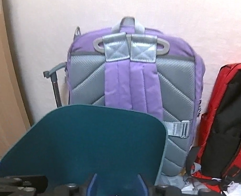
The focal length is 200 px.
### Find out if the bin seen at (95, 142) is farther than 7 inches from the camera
Yes

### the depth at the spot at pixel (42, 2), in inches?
22.2 inches

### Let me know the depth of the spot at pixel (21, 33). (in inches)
25.1 inches

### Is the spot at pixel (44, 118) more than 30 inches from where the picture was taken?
No

